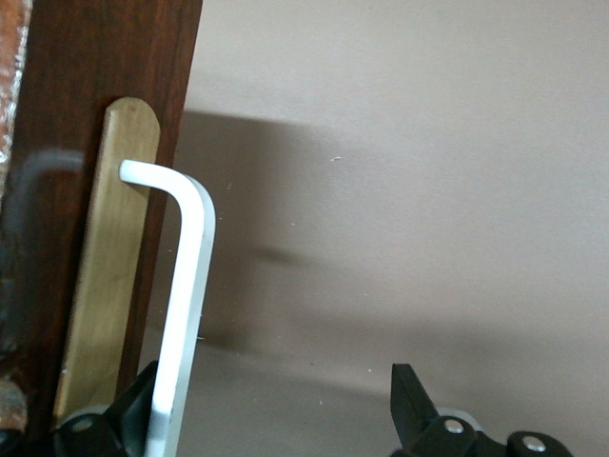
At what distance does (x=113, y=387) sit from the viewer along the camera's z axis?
13.9cm

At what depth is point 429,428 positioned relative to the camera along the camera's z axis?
104mm

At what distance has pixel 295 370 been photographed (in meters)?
0.27

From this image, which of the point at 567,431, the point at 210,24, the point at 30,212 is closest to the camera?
the point at 30,212

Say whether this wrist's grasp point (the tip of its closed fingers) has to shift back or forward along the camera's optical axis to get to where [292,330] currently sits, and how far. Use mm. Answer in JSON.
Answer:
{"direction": "forward", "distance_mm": 106}

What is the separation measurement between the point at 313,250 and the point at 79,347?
0.17 meters

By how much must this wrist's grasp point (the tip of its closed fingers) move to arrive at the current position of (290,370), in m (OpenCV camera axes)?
(-0.002, 0.039, 0.106)

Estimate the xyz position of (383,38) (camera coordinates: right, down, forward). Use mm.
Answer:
(53, -137, 258)

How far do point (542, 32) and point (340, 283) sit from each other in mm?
217

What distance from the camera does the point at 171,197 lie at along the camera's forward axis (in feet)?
0.92

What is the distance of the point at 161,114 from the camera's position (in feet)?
0.46

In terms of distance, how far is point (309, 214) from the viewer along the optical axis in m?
0.27

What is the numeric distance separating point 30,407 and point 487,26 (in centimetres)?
31.4

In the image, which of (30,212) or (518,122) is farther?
(518,122)

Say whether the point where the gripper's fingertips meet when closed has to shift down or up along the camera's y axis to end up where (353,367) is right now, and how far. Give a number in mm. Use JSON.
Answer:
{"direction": "down", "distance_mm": 34}

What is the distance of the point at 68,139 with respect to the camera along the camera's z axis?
105 millimetres

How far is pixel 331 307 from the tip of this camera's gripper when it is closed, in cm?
10.6

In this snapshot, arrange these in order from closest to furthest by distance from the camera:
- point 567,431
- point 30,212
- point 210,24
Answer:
1. point 30,212
2. point 567,431
3. point 210,24

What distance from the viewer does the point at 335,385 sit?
265mm

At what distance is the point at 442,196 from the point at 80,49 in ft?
0.72

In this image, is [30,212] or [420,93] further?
[420,93]

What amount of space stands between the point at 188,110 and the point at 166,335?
0.701 ft

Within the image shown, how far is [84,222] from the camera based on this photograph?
0.12 meters

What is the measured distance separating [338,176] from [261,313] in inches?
4.55

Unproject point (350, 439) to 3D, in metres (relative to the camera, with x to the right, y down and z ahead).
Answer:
(0.031, 0.148, 0.263)

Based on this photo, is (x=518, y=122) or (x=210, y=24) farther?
(x=210, y=24)

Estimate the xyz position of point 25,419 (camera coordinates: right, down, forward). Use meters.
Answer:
(-0.083, 0.055, 0.108)
